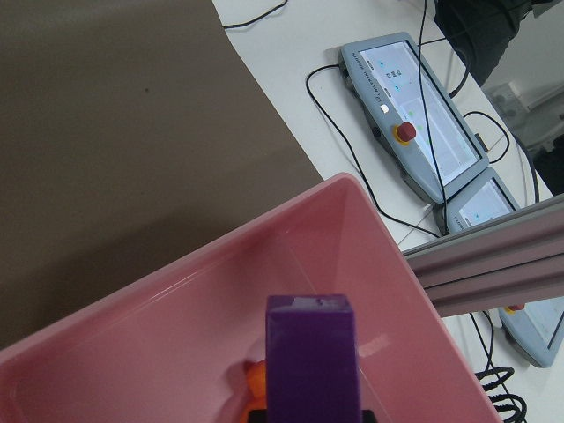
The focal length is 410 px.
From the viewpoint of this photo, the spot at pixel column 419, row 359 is 31 centimeters away.
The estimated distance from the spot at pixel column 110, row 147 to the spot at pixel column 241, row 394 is 21 centimeters.
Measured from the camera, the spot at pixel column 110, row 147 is 31 centimeters away.
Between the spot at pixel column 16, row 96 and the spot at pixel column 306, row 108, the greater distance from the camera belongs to the spot at pixel column 306, row 108.
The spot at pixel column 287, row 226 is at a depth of 34 centimeters.
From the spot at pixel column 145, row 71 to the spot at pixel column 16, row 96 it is 10 centimeters.
